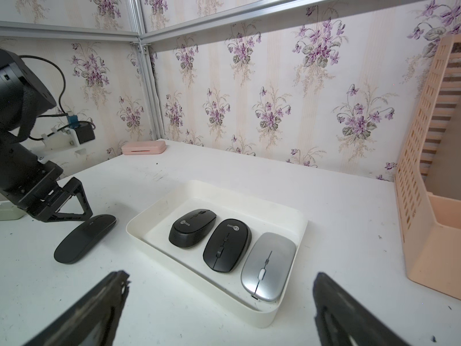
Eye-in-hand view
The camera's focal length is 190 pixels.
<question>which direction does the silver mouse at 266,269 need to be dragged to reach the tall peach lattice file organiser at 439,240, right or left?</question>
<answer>right</answer>
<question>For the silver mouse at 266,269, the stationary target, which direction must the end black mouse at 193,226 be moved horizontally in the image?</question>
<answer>right</answer>
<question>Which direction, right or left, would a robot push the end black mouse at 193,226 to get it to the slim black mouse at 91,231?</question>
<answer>left</answer>
